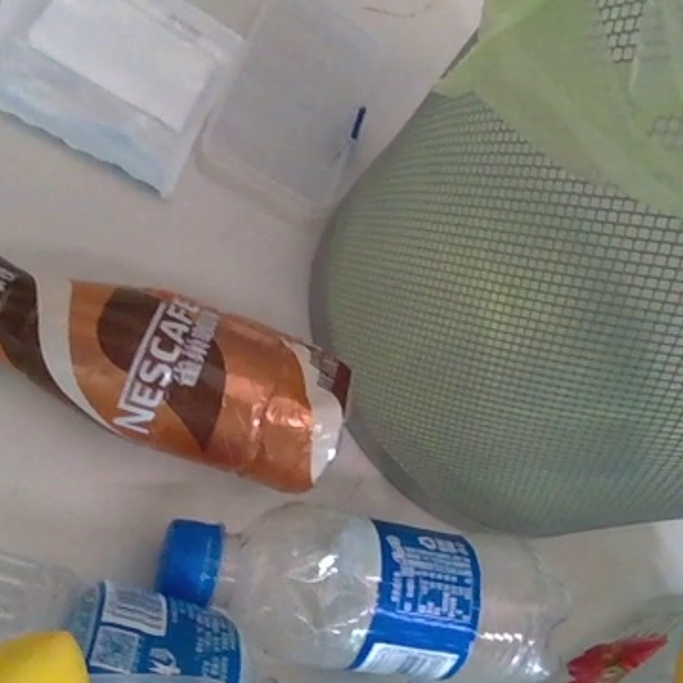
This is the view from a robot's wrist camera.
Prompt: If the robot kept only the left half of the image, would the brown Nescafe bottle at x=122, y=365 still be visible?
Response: Yes.

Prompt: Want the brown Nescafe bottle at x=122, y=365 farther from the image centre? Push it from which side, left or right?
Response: Right.

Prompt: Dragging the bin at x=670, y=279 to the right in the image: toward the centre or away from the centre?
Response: Away from the centre.

